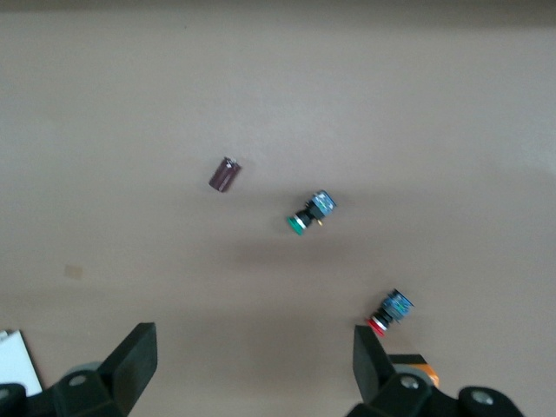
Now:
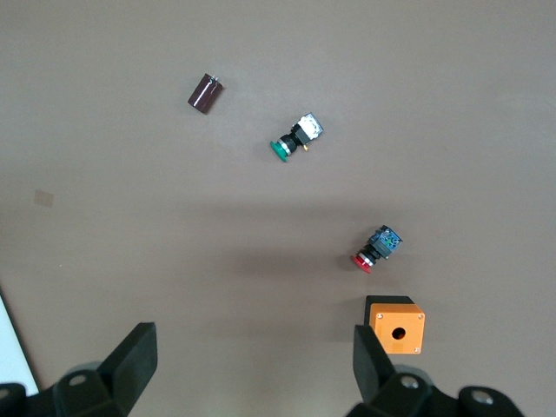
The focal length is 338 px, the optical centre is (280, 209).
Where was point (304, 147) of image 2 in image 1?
[318, 221]
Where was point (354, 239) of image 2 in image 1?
[367, 302]
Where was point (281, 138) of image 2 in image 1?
[297, 214]
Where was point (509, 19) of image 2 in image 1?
[506, 99]
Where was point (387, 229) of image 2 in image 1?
[399, 295]
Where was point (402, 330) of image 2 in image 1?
hidden
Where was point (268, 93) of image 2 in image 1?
[283, 171]
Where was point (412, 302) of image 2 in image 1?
[424, 362]
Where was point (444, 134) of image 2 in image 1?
[450, 204]
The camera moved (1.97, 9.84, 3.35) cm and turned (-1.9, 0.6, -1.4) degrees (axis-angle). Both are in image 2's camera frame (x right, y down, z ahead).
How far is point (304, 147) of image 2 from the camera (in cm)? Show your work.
Match in image 1: (318, 221)
Lens distortion: small
Corrected for the turn = (318, 221) rotated by (1.9, -0.6, 1.4) degrees = (314, 211)
Disparity in y = 211 − 147 = 64 px
Pixels from centre = 211 − 209 = 2 px
Depth = (focal length × move down − pixels from centre × move ahead) / disparity = (338 × 9.84 − 2 × 3.35) / 64 = (3325.92 − 6.7) / 64 = 3319.22 / 64 = 51.9 cm
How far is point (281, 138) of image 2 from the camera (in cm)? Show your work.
Match in image 1: (297, 214)
Lens distortion: small
Corrected for the turn = (297, 214) rotated by (1.9, -0.6, 1.4) degrees = (293, 203)
Disparity in y = 203 − 138 = 65 px
Pixels from centre = 203 − 209 = -6 px
Depth = (focal length × move down − pixels from centre × move ahead) / disparity = (338 × 9.84 − (-6) × 3.35) / 65 = (3325.92 − (-20.1)) / 65 = 3346.02 / 65 = 51.5 cm
